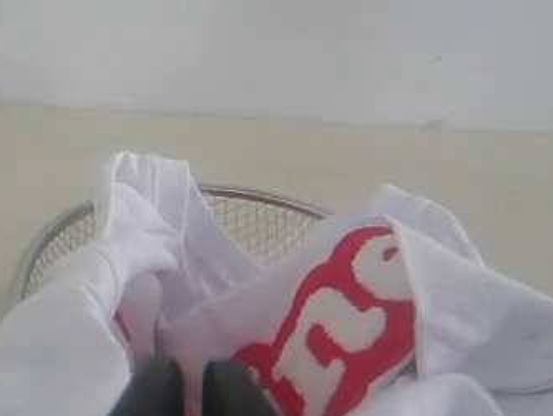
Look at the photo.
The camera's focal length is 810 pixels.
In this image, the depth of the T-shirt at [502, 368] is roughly 26.0cm.
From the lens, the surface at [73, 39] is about 66.8cm away.
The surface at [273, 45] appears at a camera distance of 70.0cm.
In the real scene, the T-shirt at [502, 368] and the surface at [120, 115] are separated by 50.0cm, point to point.
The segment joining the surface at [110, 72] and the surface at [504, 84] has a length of 34.8cm.
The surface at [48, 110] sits 68.5cm from the camera.
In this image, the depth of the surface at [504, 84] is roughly 75.5cm.
